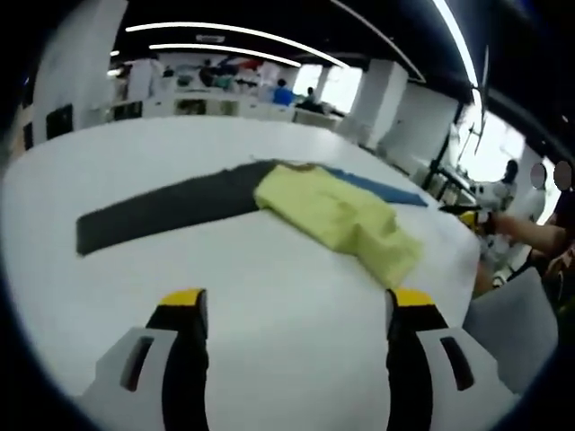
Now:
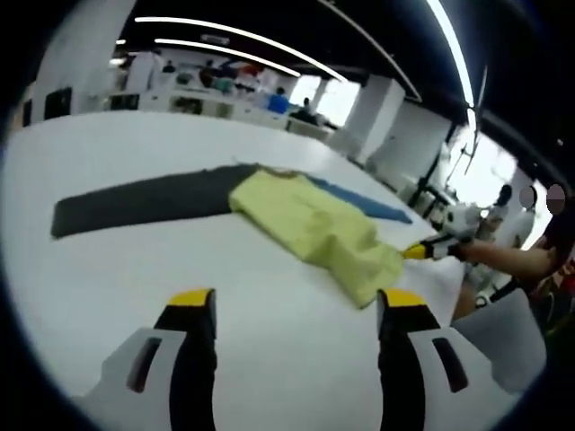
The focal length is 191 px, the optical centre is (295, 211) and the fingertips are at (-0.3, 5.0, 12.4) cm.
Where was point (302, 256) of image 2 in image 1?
[332, 246]
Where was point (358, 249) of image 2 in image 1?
[381, 235]
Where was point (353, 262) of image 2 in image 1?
[379, 248]
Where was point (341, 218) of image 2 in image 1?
[363, 207]
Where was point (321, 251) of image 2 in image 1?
[349, 241]
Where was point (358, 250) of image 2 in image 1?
[382, 237]
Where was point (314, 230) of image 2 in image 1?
[340, 220]
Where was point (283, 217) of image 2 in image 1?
[308, 210]
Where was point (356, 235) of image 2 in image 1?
[378, 222]
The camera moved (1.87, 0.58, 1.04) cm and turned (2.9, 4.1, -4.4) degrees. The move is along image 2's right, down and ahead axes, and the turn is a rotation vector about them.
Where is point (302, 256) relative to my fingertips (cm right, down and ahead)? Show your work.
In image 1: (332, 246)
Lens distortion: small
With the camera's turn undone = (332, 246) rotated by (-2.9, -4.1, 4.4) degrees = (315, 258)
Shift in x = 315 − 302 = 13 px
Pixels from centre = 315 − 295 = 20 px
Depth = (focal length × move right − pixels from centre × move ahead) / shift = (191 × 1.87 − 20 × 1.04) / 13 = (357.17 − 20.8) / 13 = 336.37 / 13 = 25.9 cm
Right of the camera = (x − centre x) × depth / focal length = (302 − 295) × 25.9 / 191 = 0.9 cm
Down from the camera = (y − centre y) × depth / focal length = (256 − 211) × 25.9 / 191 = 6.1 cm
Offset = (right, down, depth) − fingertips = (0.9, 6.1, 25.9) − (-0.3, 5.0, 12.4) = (1.2, 1.1, 13.5) cm
Between the fingers? no
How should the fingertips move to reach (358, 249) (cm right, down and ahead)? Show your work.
In image 1: (381, 235)
Lens distortion: small
With the camera's turn undone = (381, 235) rotated by (-2.9, -4.1, 4.4) degrees = (363, 250)
Shift in x = 363 − 358 = 5 px, too small to triangulate
Depth by eye ≈ 30.5 cm
Right of the camera ≈ 10.6 cm
Down from the camera ≈ 6.4 cm
Offset = (right, down, depth) − fingertips = (10.6, 6.4, 30.5) − (-0.3, 5.0, 12.4) = (10.9, 1.4, 18.1) cm
Between the fingers? no
